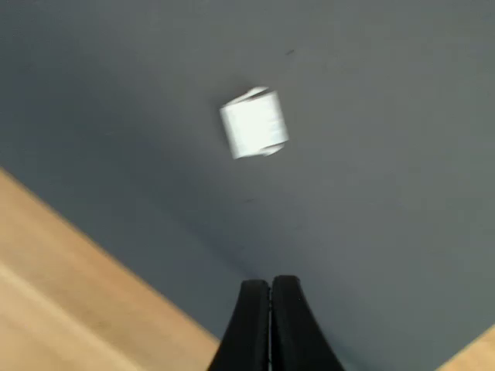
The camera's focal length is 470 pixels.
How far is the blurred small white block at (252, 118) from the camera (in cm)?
22.0
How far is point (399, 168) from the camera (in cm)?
23.4
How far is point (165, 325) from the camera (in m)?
0.261
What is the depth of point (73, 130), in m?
0.229
